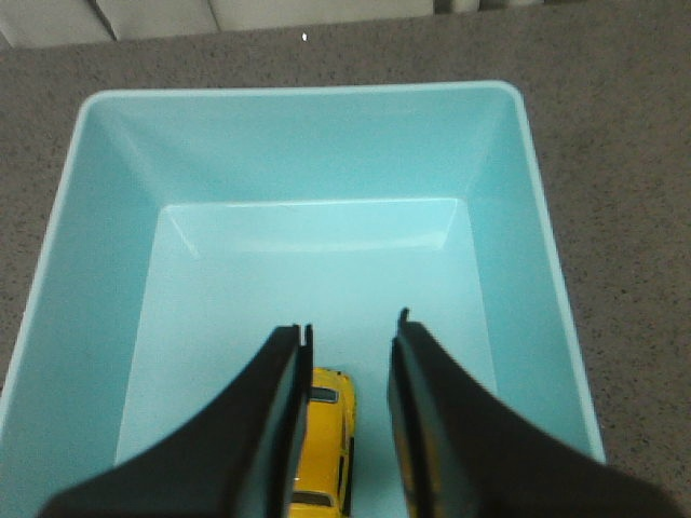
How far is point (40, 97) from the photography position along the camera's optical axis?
440 millimetres

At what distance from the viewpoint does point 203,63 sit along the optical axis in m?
0.458

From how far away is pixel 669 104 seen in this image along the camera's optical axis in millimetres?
429

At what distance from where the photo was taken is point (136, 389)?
31.7cm

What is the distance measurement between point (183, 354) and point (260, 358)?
0.248 metres

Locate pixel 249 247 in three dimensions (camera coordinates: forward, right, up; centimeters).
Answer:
(36.6, -6.7, -0.9)

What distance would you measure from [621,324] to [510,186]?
0.407ft

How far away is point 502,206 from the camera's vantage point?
30.8cm

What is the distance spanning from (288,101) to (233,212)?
4.38 inches

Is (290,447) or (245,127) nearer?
(290,447)

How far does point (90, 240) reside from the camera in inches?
10.92

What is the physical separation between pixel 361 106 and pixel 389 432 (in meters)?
0.188

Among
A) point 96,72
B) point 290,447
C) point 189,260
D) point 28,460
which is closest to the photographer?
point 290,447

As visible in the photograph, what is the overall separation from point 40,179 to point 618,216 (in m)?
0.423

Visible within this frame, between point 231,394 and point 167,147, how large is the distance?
0.270 meters

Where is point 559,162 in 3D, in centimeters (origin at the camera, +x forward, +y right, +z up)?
(40.2, 16.1, 5.5)

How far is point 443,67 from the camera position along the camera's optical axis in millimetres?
456

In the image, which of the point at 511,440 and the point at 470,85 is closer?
the point at 511,440

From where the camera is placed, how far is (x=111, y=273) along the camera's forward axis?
299 mm

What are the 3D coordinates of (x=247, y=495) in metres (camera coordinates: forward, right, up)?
(0.065, -0.012, -0.032)

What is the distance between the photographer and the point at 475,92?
0.985ft

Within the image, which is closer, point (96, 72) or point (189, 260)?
point (189, 260)

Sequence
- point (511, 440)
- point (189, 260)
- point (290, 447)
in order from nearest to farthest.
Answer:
point (511, 440), point (290, 447), point (189, 260)
